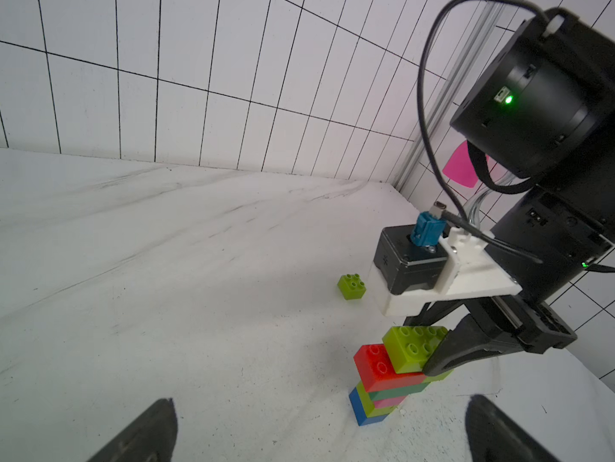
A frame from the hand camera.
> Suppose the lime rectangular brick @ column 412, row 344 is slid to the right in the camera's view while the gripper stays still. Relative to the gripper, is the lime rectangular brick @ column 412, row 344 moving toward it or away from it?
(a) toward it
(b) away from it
(b)
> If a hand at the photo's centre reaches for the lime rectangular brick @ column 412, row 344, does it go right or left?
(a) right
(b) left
(a)
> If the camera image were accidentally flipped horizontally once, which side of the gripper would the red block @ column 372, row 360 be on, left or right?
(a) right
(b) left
(b)
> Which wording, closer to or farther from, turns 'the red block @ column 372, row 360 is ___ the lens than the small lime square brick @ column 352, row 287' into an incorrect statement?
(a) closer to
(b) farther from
(b)
